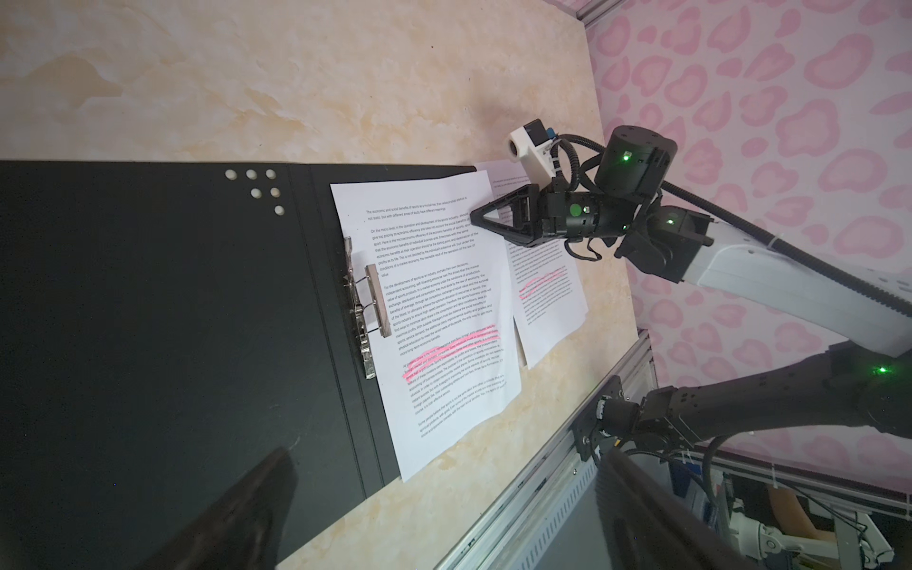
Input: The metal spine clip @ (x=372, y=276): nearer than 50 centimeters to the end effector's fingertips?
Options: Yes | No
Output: Yes
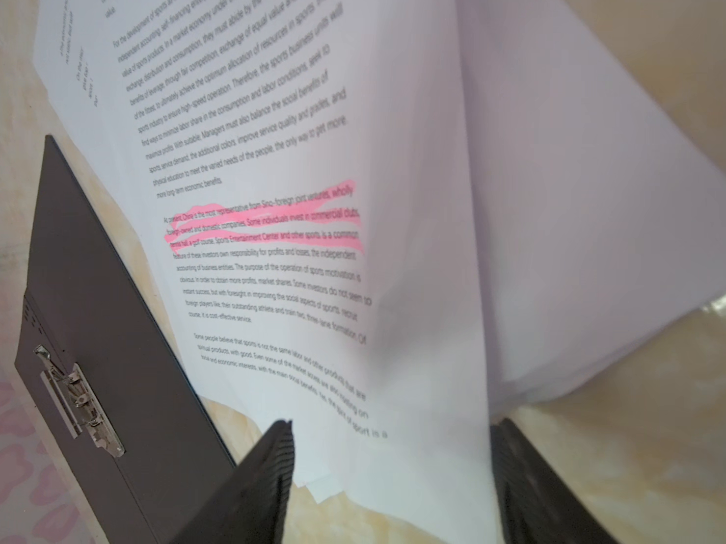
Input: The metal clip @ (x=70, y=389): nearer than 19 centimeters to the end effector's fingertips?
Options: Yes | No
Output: No
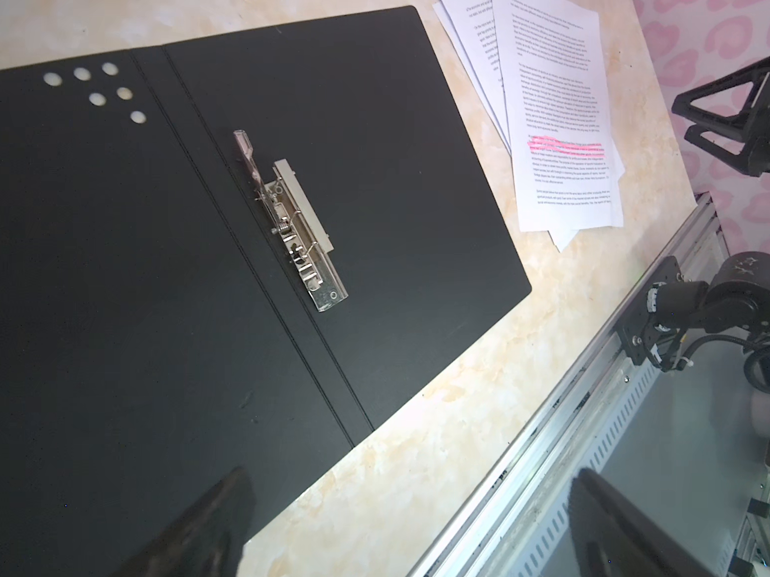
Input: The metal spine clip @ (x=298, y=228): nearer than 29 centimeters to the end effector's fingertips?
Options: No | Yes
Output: Yes
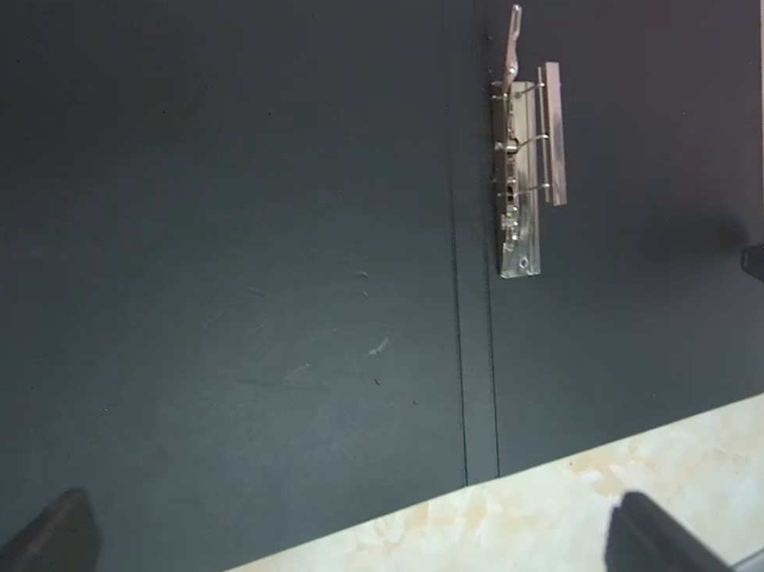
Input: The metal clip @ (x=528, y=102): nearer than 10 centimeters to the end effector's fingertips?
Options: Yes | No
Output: No
